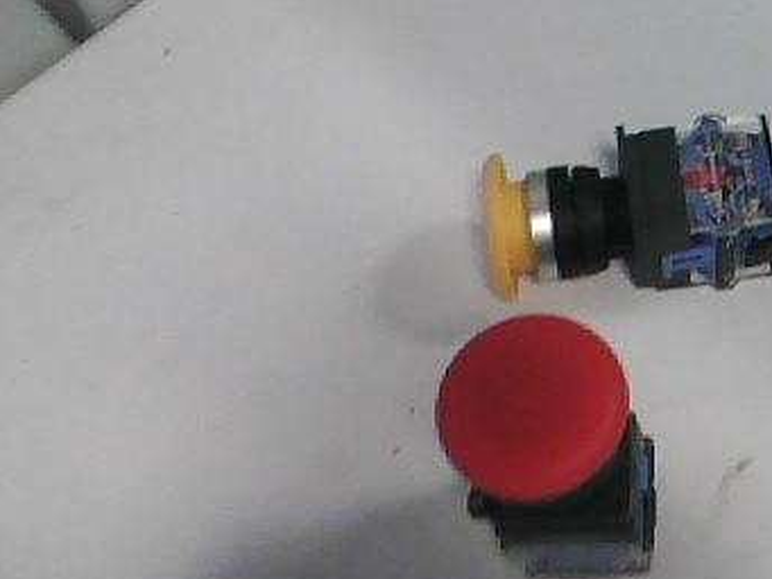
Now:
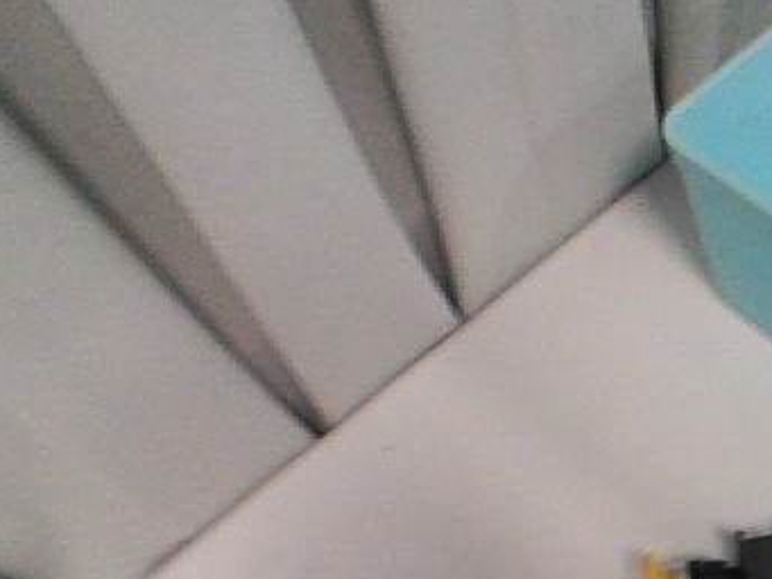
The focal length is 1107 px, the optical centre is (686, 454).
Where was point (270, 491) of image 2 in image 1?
[7, 104]
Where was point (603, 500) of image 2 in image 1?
[448, 118]
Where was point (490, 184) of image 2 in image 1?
out of view
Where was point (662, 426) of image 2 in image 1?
[529, 25]
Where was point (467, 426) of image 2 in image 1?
[272, 26]
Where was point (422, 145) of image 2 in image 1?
out of view
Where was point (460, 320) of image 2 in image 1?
out of view
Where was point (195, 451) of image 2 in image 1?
out of view
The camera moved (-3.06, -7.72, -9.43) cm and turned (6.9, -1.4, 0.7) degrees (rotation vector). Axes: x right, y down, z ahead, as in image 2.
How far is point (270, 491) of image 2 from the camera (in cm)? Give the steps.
Match in image 1: (7, 104)
Lens distortion: small
Corrected for the turn = (7, 104) rotated by (-6.9, 1.4, -0.7) degrees = (59, 257)
Disparity in y = 257 - 491 = -234 px
Pixels from centre = 257 - 454 = -197 px
Depth = (focal length × move down - pixels from centre × move ahead) / disparity = (1107 × (-7.72) - (-197) × (-9.43)) / (-234) = (-8546.04 - 1857.71) / (-234) = -10403.75 / (-234) = 44.5 cm
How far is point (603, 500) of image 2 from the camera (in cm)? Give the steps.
Match in image 1: (448, 118)
Lens distortion: small
Corrected for the turn = (448, 118) rotated by (-6.9, 1.4, -0.7) degrees = (479, 263)
Disparity in y = 263 - 500 = -237 px
Pixels from centre = 263 - 454 = -191 px
Depth = (focal length × move down - pixels from centre × move ahead) / disparity = (1107 × (-7.72) - (-191) × (-9.43)) / (-237) = (-8546.04 - 1801.13) / (-237) = -10347.17 / (-237) = 43.7 cm
